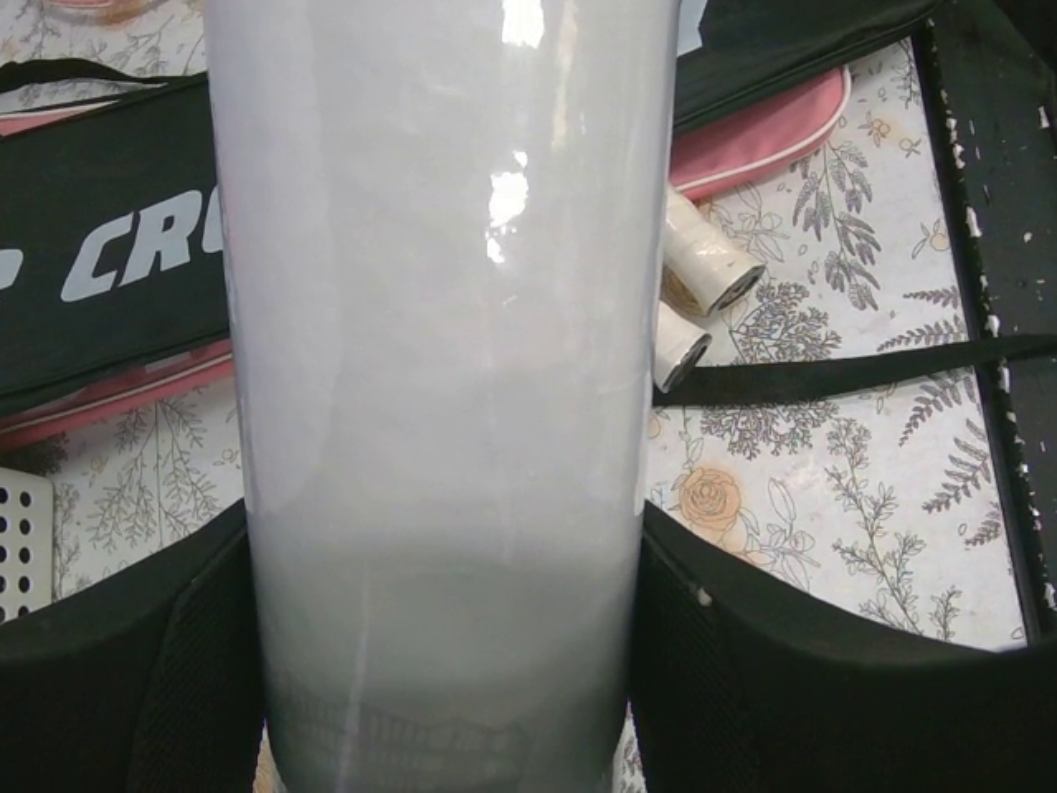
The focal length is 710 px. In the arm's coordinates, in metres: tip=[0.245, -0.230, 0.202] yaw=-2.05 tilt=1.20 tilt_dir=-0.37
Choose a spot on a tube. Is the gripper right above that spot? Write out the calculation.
Tube: pixel (441, 128)
Where the gripper would land: (452, 493)
Error right in the picture ≈ 0.021 m
Error up in the picture ≈ 0.023 m
Picture right, in the arm's axes = (cos(yaw), sin(yaw)) = (cos(-2.05), sin(-2.05)) = (-0.461, -0.887)
Picture up, in the arm's axes = (-sin(yaw), cos(yaw)) = (0.887, -0.461)
Move = error right × picture right + error up × picture up = 0.021 × (-0.461, -0.887) + 0.023 × (0.887, -0.461) = (0.011, -0.029) m
New position = tip + move = (0.245, -0.230) + (0.011, -0.029) = (0.256, -0.259) m
Distance to move = √(0.011² + (-0.029)²) = 0.031 m
Lined up (within 0.02 m)? 0.031 ≥ 0.02, so no
